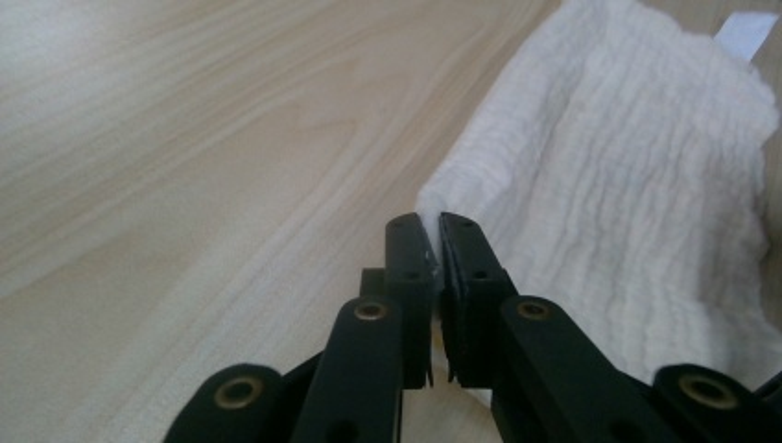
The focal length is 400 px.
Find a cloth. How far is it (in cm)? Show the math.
Pixel: (602, 168)
Edge pixels: (494, 86), (757, 267)
Apparent size = √((757 - 494)² + (267 - 86)²) = 319 px
Physical size ≈ 13.6 cm
Distance from the camera = focal length · physical size / apparent size = 400 · 13.6 / 319 = 17.1 cm
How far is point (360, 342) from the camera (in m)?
0.064
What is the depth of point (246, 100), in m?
0.153
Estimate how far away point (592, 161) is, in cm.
17.8
